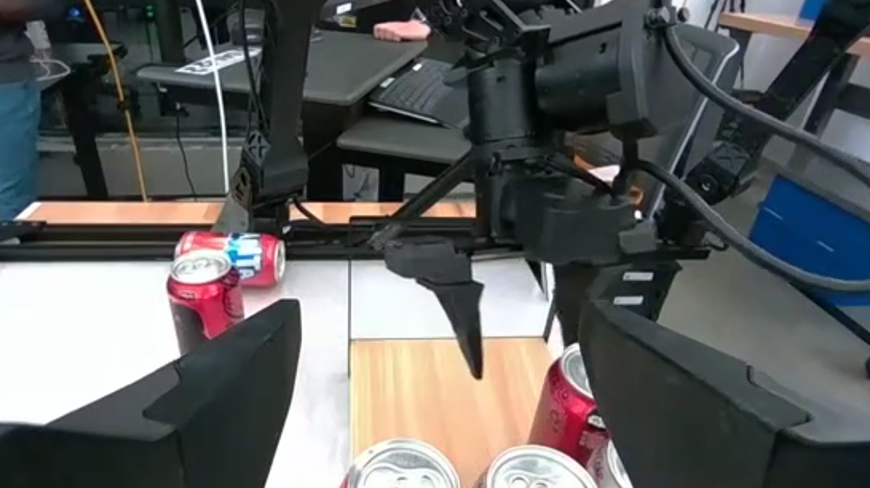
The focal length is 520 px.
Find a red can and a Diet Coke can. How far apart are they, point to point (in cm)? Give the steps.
Red can: pixel (567, 429), depth ≈ 32.2 cm
Diet Coke can: pixel (401, 479), depth ≈ 24.6 cm
Difference across the image ≈ 10.6 cm
Depth difference = 32.2 - 24.6 = 7.6 cm
Straight-line distance = sqrt(difference across the image^2 + depth difference^2) = sqrt(10.6^2 + 7.6^2) = 13.0 cm
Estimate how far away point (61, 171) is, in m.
2.638
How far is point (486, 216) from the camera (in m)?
0.341
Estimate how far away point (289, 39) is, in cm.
53.6
